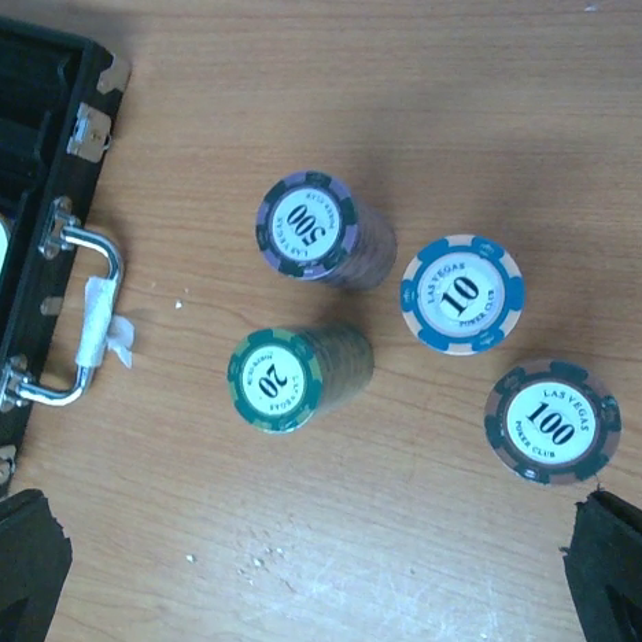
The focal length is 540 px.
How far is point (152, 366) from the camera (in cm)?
30.5
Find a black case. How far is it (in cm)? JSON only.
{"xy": [25, 96], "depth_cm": 31.8}
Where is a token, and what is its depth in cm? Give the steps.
Position in the image: (552, 419)
Endpoints: (505, 374), (599, 468)
Apparent size = sqrt((599 - 505)^2 + (468 - 374)^2) = 133 px
Physical size ≈ 3.9 cm
Depth = focal length * physical size / apparent size = 540 * 3.9 / 133 = 15.8 cm
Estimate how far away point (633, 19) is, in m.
0.216
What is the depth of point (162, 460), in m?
0.303
